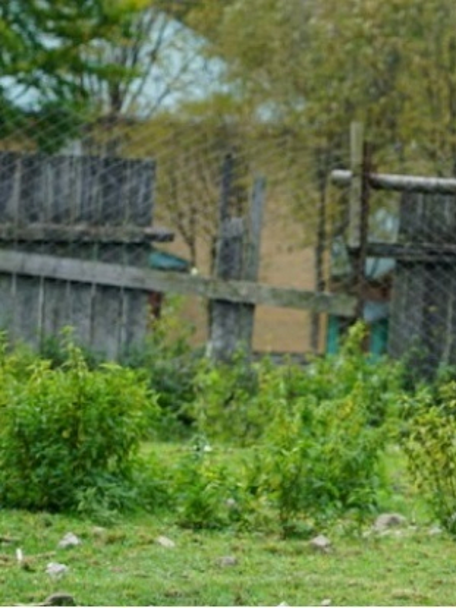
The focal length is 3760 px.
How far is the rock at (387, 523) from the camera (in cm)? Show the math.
Endpoints: (373, 525), (405, 518)
Actual size: about 17.8 cm
Size in pixels = sqrt((405 - 373)^2 + (525 - 518)^2) = 33 px
Distance from the camera = focal length * actual size / size in pixels = 3760 * 17.8 / 33 = 2028.1 cm
